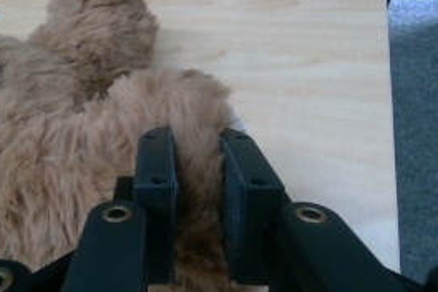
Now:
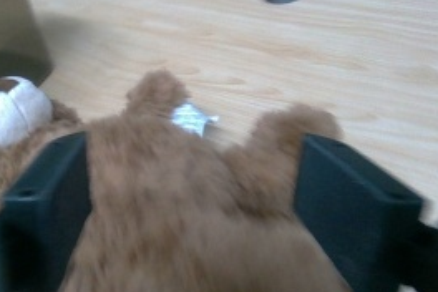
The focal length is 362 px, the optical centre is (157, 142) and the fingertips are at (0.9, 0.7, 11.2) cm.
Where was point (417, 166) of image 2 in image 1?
[269, 97]
